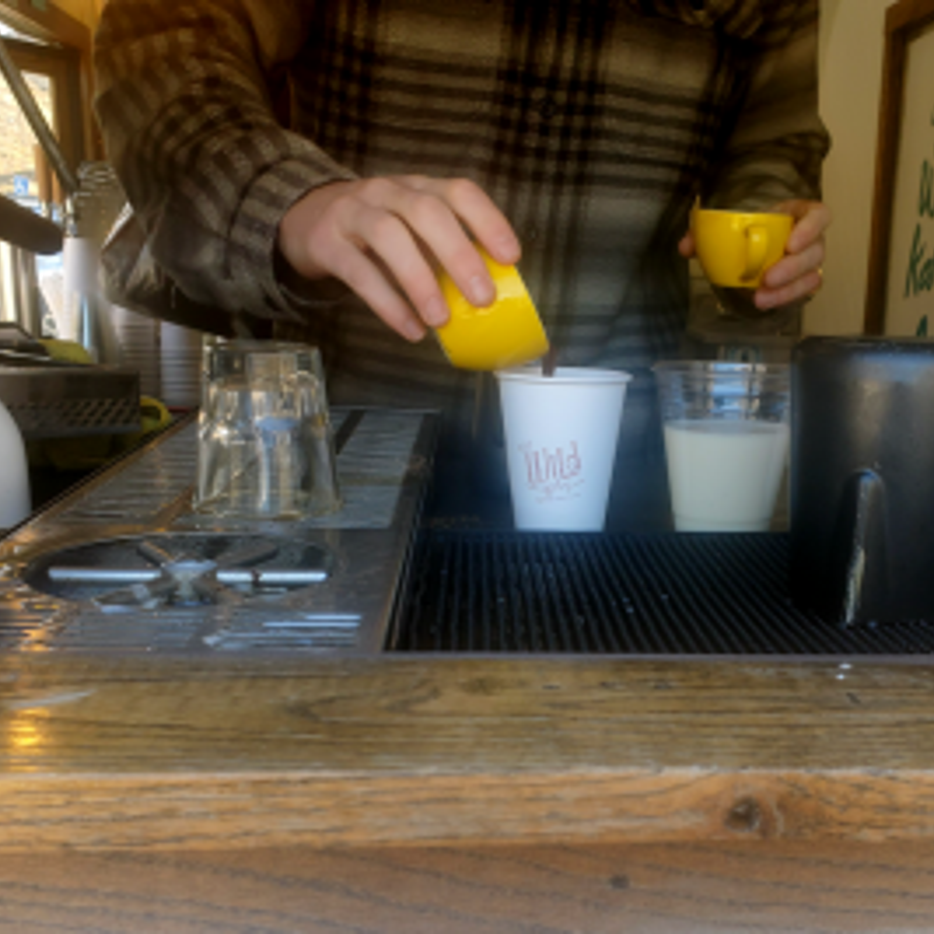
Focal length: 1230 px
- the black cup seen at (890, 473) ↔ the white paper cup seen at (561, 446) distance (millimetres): 233
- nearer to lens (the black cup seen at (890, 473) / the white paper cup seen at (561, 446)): black cup
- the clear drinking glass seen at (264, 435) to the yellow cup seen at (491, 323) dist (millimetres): 154
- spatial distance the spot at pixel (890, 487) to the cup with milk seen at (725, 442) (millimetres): 208
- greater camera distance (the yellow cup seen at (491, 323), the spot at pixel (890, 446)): yellow cup seen at (491, 323)
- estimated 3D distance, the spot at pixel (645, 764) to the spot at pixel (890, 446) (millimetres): 190
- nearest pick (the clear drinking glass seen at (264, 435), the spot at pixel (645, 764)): spot at pixel (645, 764)
